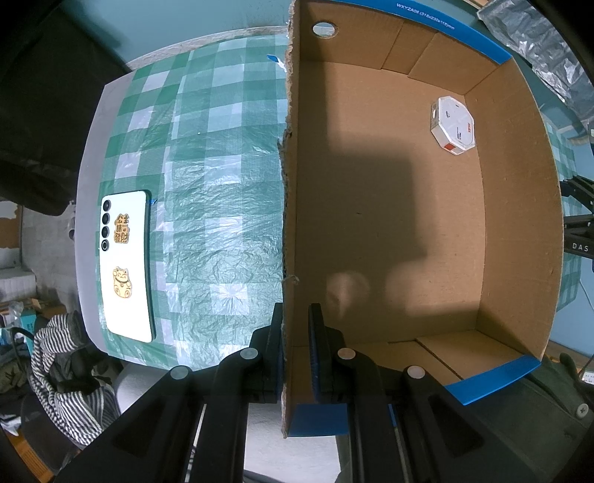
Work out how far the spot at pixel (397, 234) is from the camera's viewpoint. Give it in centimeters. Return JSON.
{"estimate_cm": 19.0}

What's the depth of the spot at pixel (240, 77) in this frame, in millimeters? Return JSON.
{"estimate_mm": 185}

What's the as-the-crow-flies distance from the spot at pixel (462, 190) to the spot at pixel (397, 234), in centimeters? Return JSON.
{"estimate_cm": 9.8}

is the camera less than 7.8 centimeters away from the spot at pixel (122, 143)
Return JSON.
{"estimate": false}

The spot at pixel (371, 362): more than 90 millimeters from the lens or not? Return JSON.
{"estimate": false}

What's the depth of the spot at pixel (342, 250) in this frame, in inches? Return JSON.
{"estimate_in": 7.5}

